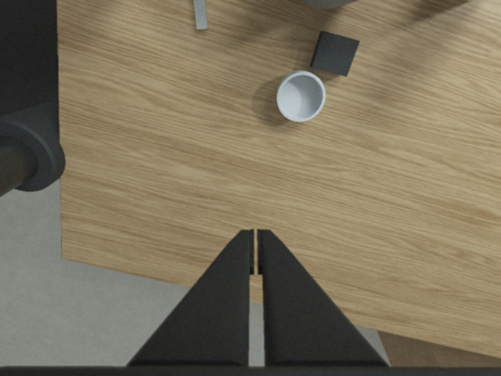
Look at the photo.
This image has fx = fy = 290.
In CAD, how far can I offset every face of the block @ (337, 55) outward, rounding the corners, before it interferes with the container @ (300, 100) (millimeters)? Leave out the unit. 5
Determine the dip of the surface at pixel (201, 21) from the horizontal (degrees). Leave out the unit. 0
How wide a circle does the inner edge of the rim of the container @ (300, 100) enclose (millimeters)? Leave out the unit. 43
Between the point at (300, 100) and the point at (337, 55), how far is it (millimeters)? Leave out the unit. 55
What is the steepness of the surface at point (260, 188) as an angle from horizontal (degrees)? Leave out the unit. 0
